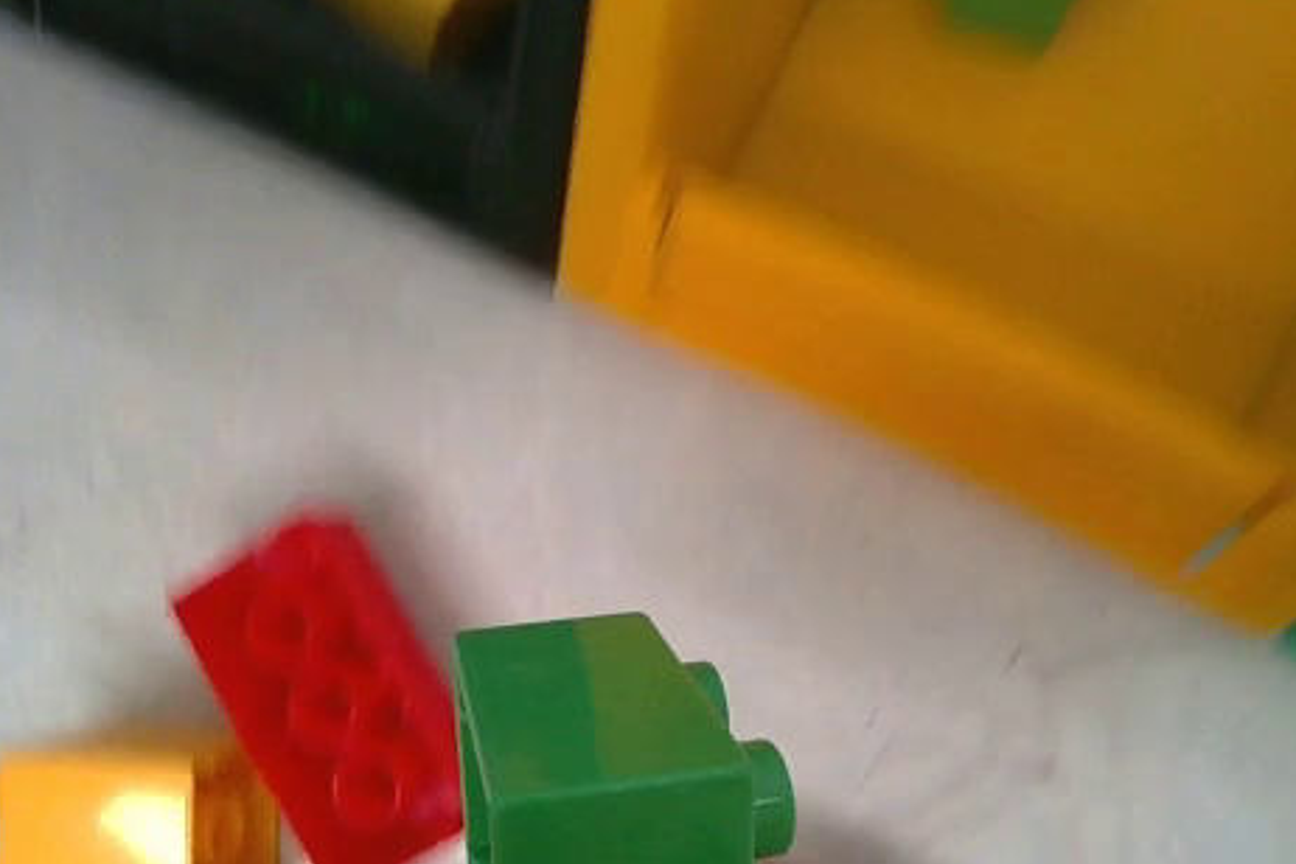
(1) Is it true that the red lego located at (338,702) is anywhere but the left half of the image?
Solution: no
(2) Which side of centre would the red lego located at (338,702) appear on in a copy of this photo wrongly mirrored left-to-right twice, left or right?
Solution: left
